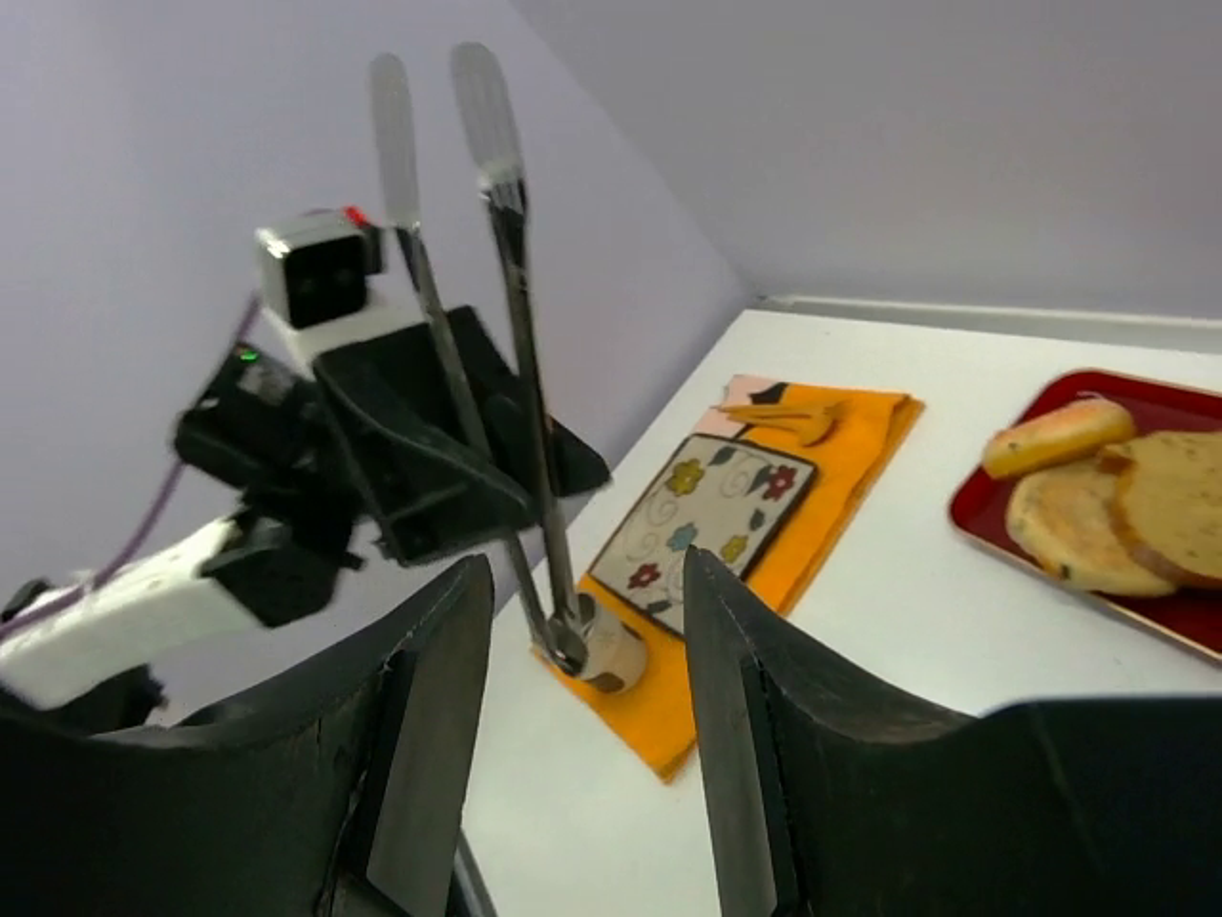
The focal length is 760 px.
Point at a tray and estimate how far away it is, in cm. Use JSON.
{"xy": [1165, 616], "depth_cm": 43.7}
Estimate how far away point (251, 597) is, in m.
0.429
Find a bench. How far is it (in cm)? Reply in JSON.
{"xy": [955, 640], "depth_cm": 52.9}
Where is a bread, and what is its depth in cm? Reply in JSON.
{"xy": [1070, 526], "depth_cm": 46.7}
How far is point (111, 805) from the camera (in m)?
0.039
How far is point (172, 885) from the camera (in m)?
0.045
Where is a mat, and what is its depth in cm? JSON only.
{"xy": [841, 480], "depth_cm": 69.0}
